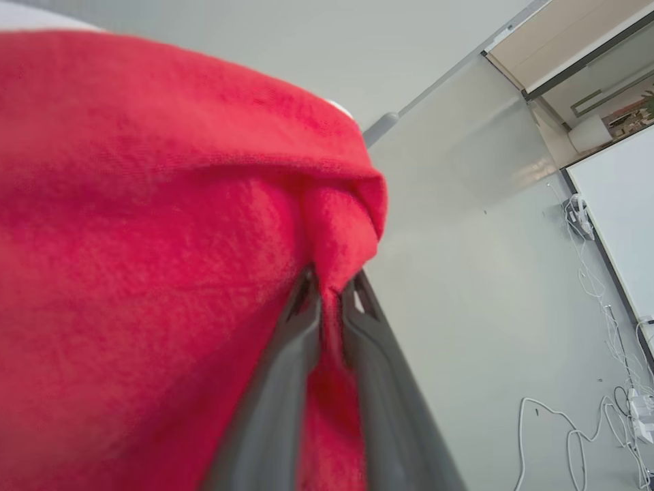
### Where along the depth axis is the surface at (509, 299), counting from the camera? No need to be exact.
146 centimeters.

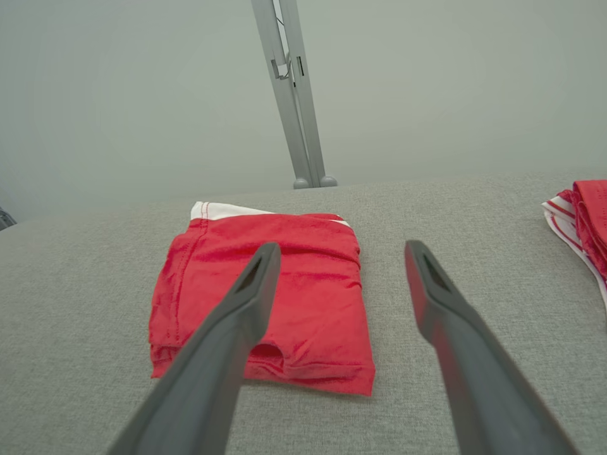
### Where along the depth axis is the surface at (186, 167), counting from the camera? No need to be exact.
82 centimeters.

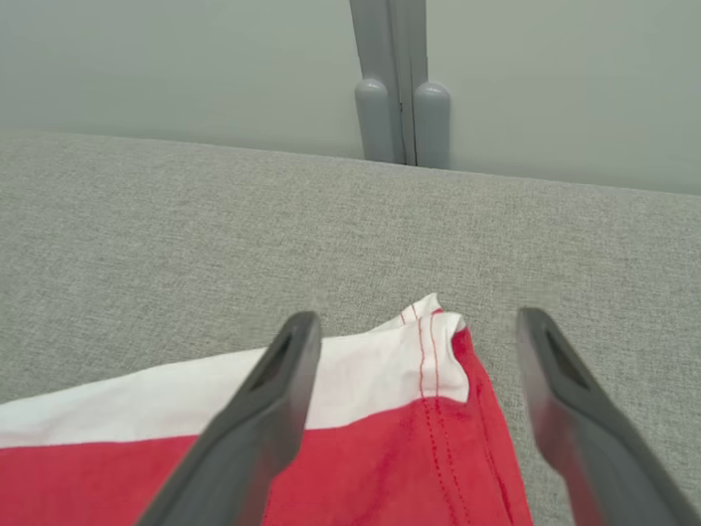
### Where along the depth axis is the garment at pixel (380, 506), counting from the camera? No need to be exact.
16 centimeters.

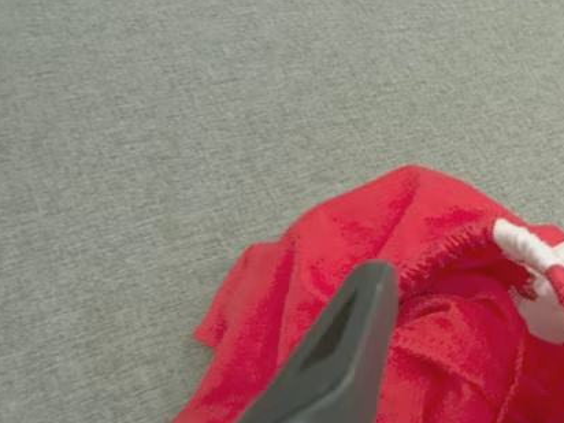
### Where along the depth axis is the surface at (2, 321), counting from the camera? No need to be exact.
23 centimeters.

